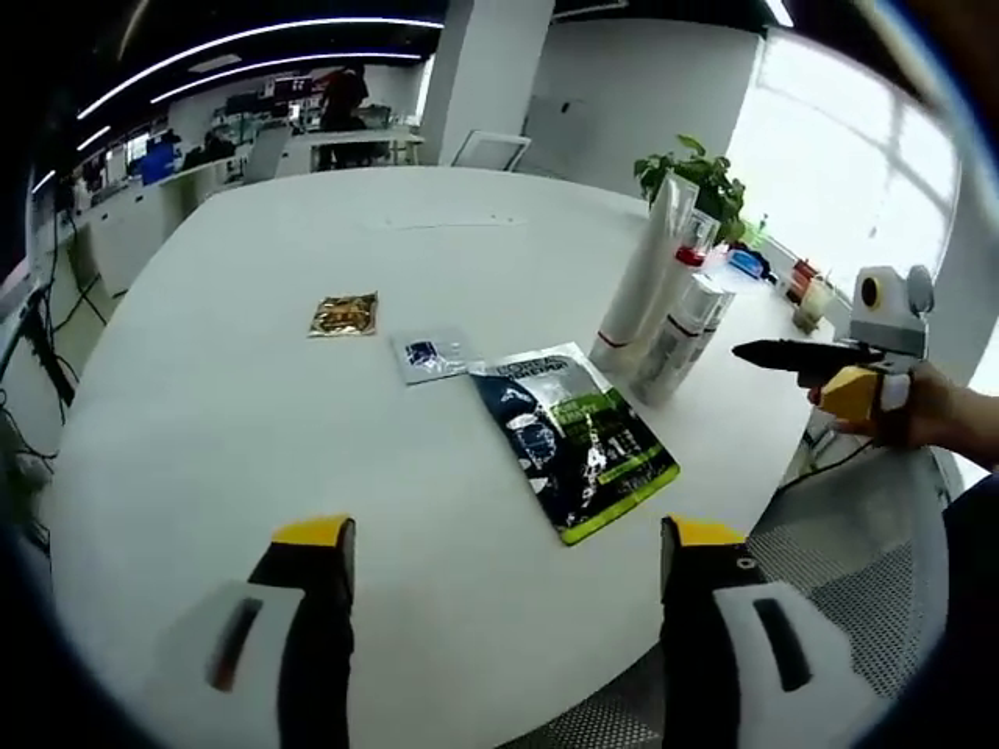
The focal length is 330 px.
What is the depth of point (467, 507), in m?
0.185
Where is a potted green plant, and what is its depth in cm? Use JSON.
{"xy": [720, 198], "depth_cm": 68.3}
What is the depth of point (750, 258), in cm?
92.9
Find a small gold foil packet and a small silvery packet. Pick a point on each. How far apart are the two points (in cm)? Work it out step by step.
Small gold foil packet: pixel (341, 315), depth ≈ 28.7 cm
Small silvery packet: pixel (431, 354), depth ≈ 27.4 cm
Gap across the image ≈ 10.4 cm
Depth gap = 28.7 − 27.4 = 1.3 cm
Distance = √(gap across the image² + depth gap²) = √(10.4² + 1.3²) = 10.5 cm
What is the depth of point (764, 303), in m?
0.708
